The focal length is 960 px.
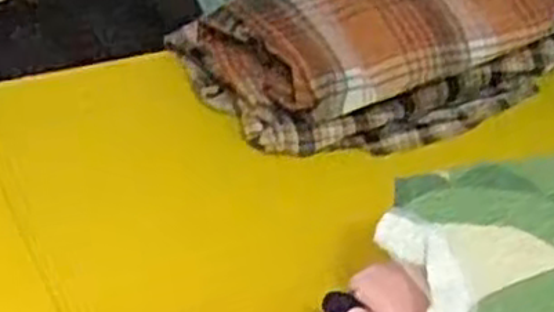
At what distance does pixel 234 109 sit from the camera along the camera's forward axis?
743 millimetres

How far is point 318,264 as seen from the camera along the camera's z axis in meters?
0.592

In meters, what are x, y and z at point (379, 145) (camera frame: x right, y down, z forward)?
(0.077, -0.008, 0.724)

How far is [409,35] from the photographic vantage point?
72.6 cm

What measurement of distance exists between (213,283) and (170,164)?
0.457 ft

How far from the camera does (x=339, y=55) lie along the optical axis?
0.710 metres

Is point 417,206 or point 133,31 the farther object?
point 133,31

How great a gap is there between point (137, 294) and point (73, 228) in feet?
0.281

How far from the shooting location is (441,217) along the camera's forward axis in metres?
0.483

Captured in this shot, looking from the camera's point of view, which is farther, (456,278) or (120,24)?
(120,24)

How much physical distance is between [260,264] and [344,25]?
0.218 metres

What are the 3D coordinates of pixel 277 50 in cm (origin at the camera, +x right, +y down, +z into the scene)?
(0.0, -7.8, 71.2)

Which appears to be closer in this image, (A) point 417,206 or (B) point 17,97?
(A) point 417,206

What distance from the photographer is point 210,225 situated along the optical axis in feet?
2.109

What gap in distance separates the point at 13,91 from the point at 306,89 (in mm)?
243

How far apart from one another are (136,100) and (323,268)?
0.254 meters

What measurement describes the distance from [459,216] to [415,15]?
0.955ft

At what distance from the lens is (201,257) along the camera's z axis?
615 millimetres

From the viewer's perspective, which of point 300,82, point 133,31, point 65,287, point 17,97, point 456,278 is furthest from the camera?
point 133,31

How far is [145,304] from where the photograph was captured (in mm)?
584

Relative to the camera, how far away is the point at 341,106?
702 mm

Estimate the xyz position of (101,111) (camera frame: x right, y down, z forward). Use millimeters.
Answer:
(-135, -35, 754)

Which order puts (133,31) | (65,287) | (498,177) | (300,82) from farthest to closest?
(133,31), (300,82), (65,287), (498,177)
